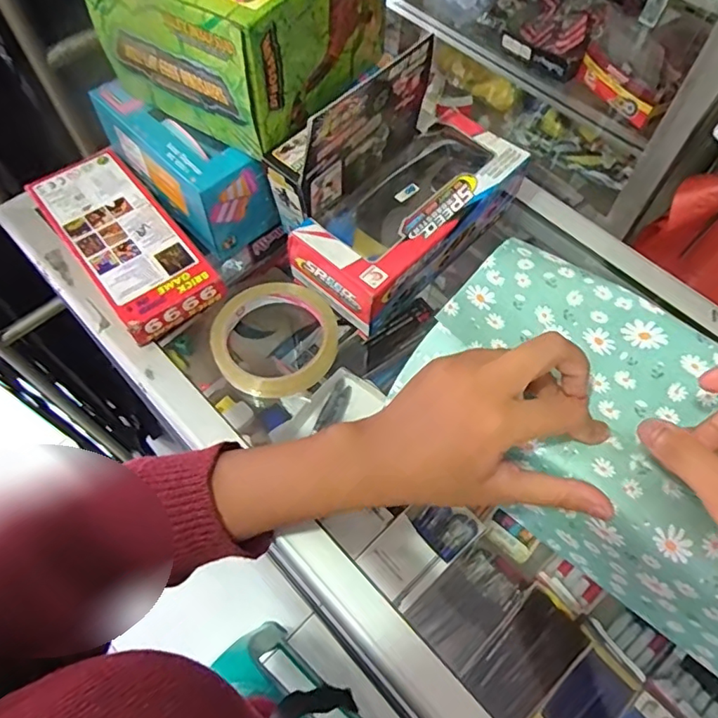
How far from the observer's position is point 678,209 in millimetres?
863

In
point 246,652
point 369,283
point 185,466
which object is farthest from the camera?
point 246,652

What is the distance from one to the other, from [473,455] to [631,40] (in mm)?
843

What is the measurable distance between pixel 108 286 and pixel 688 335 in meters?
0.398

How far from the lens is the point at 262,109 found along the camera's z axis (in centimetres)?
36.7

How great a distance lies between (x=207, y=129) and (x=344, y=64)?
0.117 m

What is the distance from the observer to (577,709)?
0.489 metres

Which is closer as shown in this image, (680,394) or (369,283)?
(680,394)

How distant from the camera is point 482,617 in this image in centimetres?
53.0

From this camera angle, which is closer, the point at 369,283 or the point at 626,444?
the point at 626,444

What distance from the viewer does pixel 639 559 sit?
0.286 meters

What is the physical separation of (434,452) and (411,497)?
30 mm

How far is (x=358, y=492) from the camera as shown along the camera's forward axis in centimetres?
29.3

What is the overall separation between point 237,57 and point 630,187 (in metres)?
0.750

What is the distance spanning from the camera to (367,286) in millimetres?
386

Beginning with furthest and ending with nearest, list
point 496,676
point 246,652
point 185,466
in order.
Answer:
point 246,652 > point 496,676 > point 185,466

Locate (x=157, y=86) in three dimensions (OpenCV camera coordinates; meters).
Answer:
(-0.149, -0.201, 0.404)

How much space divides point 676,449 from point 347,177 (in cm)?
30.0

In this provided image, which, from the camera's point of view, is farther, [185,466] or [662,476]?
[185,466]

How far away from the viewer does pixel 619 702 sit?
1.608 ft

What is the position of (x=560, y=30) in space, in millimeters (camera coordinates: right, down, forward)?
(343, -559, 935)

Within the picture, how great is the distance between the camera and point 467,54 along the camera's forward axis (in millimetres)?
1228

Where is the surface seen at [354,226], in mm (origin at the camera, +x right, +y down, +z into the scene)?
(-4, -103, 427)
